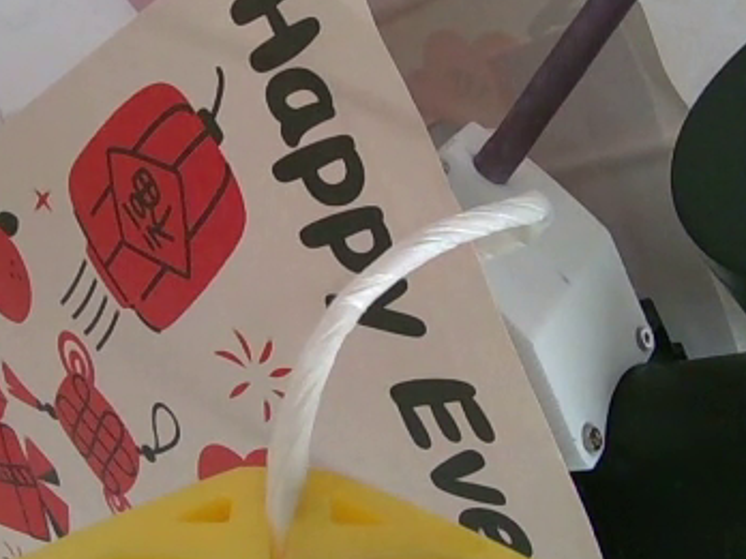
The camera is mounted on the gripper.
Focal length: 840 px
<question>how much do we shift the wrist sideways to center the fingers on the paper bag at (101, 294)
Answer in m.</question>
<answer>The side-to-side move that centers the gripper on the paper bag at (101, 294) is 0.046 m left.</answer>
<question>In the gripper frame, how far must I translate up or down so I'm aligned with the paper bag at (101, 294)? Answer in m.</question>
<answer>In the gripper frame, the vertical correction needed to align with the paper bag at (101, 294) is 0.040 m down.</answer>
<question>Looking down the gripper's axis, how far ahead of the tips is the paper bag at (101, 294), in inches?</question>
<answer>Depth-wise, along the approach, the paper bag at (101, 294) lies in front of the fingers by 4.3 in.</answer>
